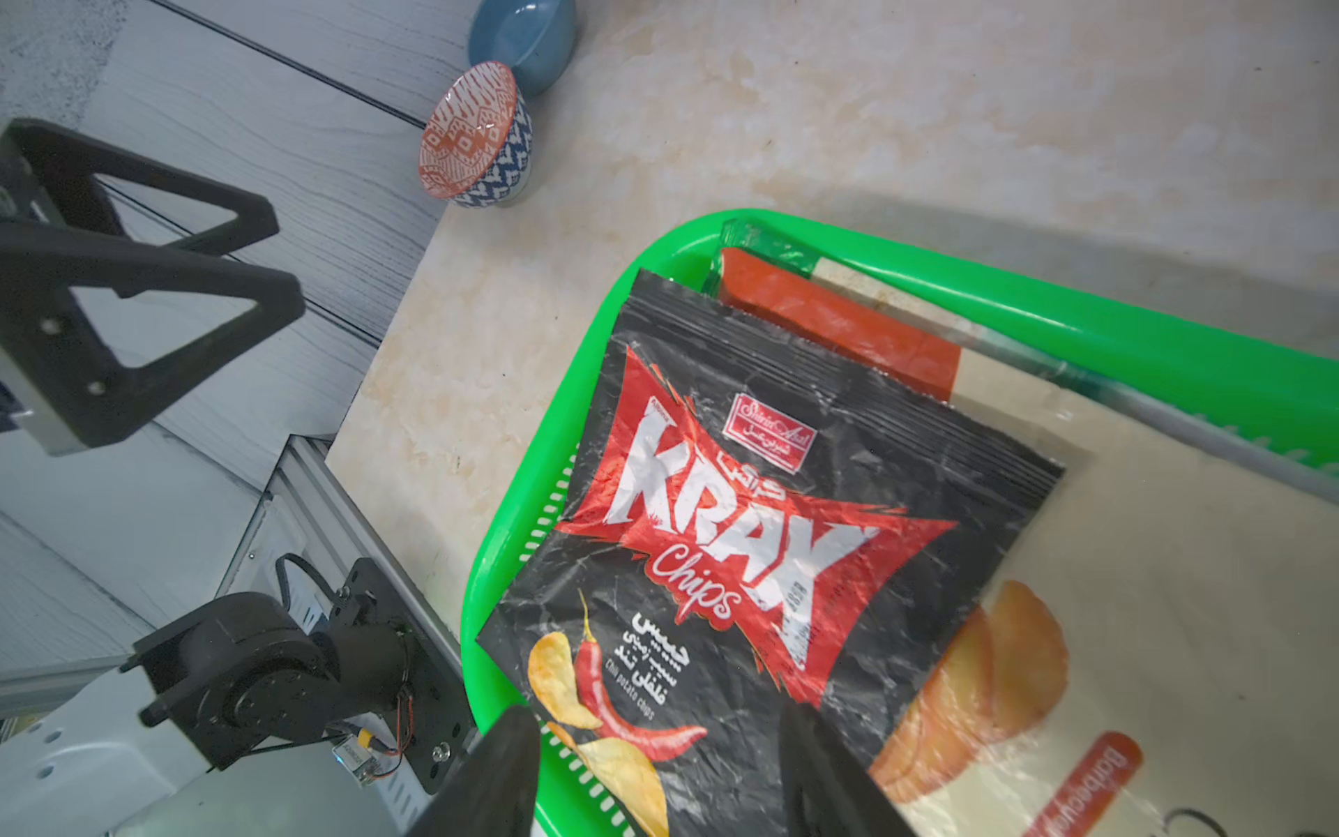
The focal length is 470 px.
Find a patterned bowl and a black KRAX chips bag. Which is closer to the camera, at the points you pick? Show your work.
Patterned bowl: pixel (476, 134), depth ~ 40.0 cm
Black KRAX chips bag: pixel (774, 550), depth ~ 17.4 cm
Compare the depths: 17.4 < 40.0
Closer: black KRAX chips bag
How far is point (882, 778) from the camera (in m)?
0.15
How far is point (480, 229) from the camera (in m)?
0.45
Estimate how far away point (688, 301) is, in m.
0.19
